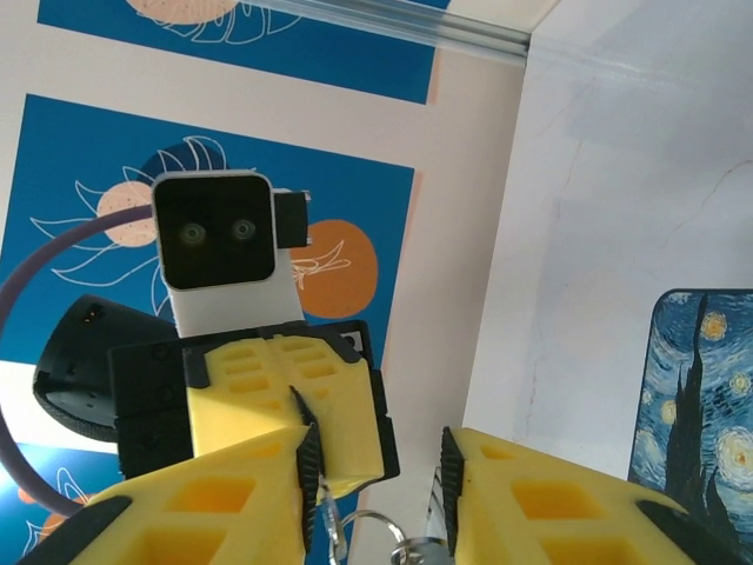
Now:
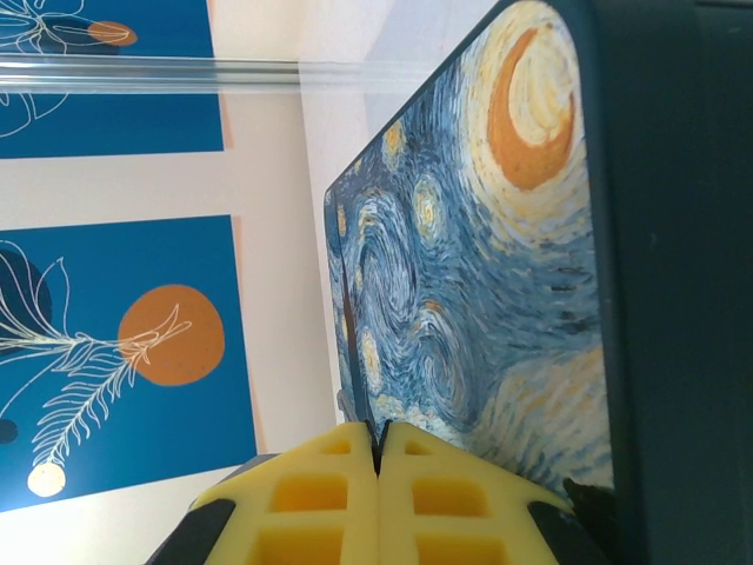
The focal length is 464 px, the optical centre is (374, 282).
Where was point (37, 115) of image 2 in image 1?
[269, 31]
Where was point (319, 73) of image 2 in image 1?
[574, 44]
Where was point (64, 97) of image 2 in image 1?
[297, 18]
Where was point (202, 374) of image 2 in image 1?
[346, 314]
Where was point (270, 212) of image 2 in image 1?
[452, 176]
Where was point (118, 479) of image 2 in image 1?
hidden
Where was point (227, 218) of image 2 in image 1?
[411, 171]
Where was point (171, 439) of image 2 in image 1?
hidden
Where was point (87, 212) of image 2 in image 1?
[287, 131]
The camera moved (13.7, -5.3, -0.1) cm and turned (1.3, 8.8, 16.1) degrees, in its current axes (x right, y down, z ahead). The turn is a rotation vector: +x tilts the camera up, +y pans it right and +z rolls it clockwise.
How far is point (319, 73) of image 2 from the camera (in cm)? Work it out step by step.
Same point in image 1: (574, 44)
Lens distortion: small
With the camera's turn undone = (574, 44) rotated by (-1.3, -8.8, -16.1) degrees = (426, 32)
Parallax in x = 426 - 319 = 107 px
Pixels from centre = 426 - 374 = 52 px
Depth = (focal length * move right - pixels from centre * move ahead) / parallax = (464 * 13.7 - 52 * (-0.1)) / 107 = (6356.8 - (-5.2)) / 107 = 6362 / 107 = 59.5 cm
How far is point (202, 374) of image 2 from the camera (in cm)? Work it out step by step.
Same point in image 1: (346, 314)
Lens distortion: small
With the camera's turn undone = (346, 314) rotated by (-1.3, -8.8, -16.1) degrees = (286, 342)
Parallax in x = 286 - 202 = 84 px
Pixels from centre = 286 - 374 = -88 px
Depth = (focal length * move right - pixels from centre * move ahead) / parallax = (464 * 13.7 - (-88) * (-0.1)) / 84 = (6356.8 - 8.8) / 84 = 6348 / 84 = 75.6 cm
